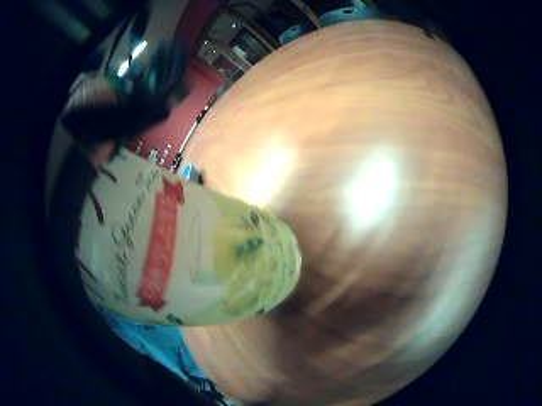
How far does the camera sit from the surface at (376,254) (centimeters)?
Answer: That's 4.7 cm.
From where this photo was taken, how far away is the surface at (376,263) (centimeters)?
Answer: I'd estimate 4.5 cm.
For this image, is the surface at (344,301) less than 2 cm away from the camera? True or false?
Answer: False.
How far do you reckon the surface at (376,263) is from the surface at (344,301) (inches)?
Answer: About 1.1 in, straight-line.
